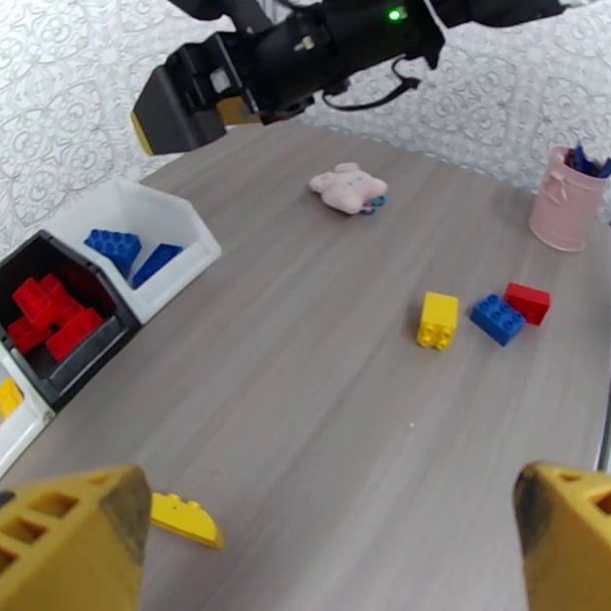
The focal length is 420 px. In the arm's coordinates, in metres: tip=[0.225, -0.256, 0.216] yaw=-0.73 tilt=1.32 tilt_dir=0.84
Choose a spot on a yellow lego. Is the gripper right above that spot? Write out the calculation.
Yellow lego: pixel (187, 520)
Going straight down, the gripper lands at: (325, 590)
Error right in the picture ≈ -0.093 m
Error up in the picture ≈ 0.041 m
Picture right, in the arm's axes = (cos(yaw), sin(yaw)) = (cos(-0.73), sin(-0.73)) = (0.745, -0.667)
Picture up, in the arm's axes = (-sin(yaw), cos(yaw)) = (0.667, 0.745)
Move = error right * picture right + error up * picture up = -0.093 * (0.745, -0.667) + 0.041 * (0.667, 0.745) = (-0.042, 0.093) m
Goal = tip + move = (0.225, -0.256) + (-0.042, 0.093) = (0.183, -0.163) m
Length of the move = sqrt((-0.042)^2 + 0.093^2) = 0.102 m
Lined up (within 0.02 m)? 0.102 >= 0.02, so no
